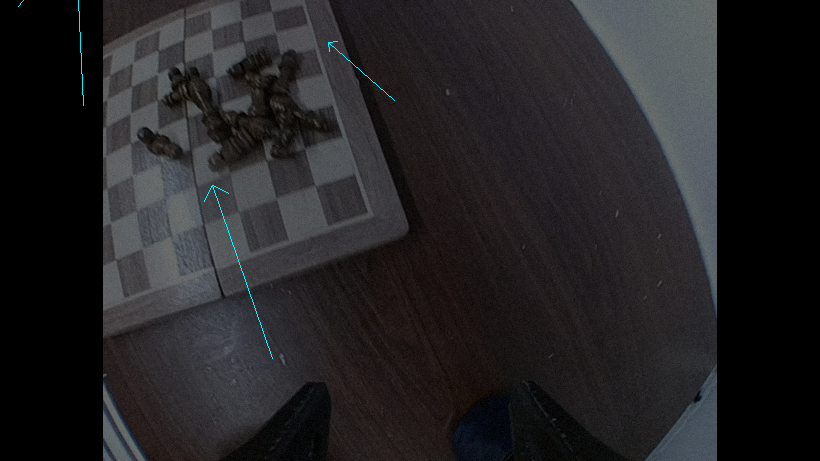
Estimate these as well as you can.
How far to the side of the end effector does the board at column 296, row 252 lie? Maybe 8.3 centimeters to the left.
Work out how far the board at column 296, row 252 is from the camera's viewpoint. 21.3 centimeters or so.
